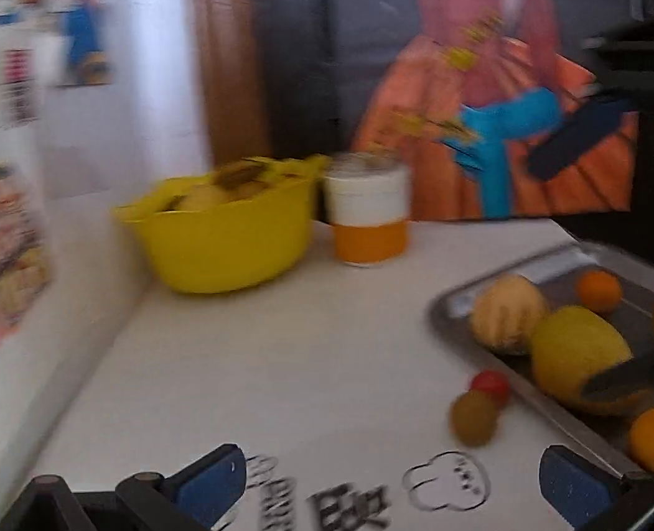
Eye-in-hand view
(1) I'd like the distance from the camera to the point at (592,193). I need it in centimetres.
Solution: about 81.4 cm
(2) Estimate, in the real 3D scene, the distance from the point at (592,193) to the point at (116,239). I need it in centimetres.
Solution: about 84.0 cm
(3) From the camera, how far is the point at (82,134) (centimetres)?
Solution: about 36.9 cm
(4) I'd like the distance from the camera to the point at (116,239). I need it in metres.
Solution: about 0.423 m
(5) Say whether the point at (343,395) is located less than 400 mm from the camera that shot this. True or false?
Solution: true
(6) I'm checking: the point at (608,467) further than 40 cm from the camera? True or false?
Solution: false
